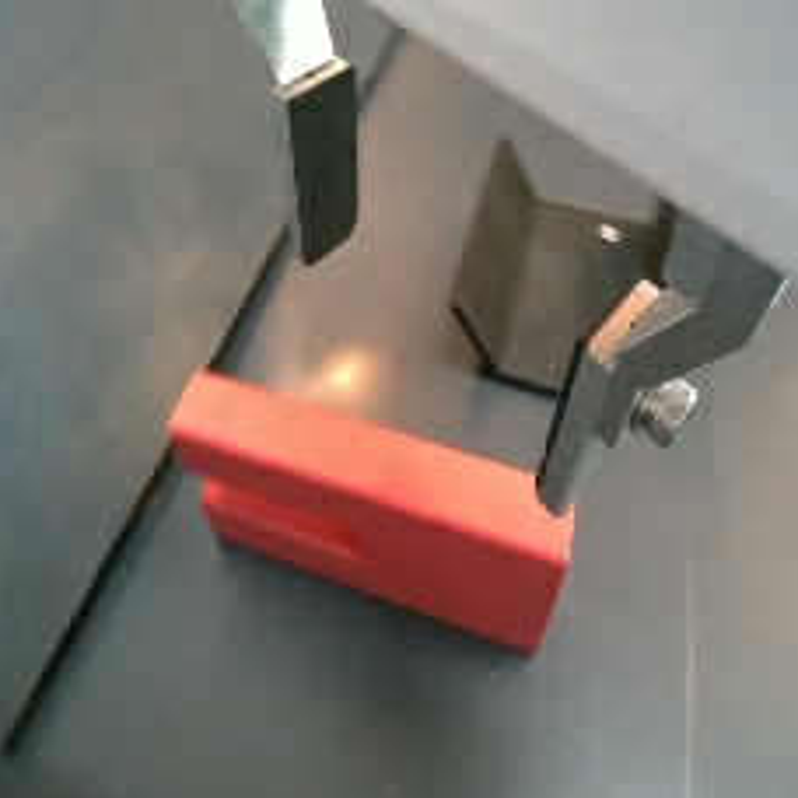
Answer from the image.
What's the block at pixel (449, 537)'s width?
about 6.4 centimeters
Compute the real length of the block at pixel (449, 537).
about 14.7 centimeters
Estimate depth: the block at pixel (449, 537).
about 19.0 centimeters
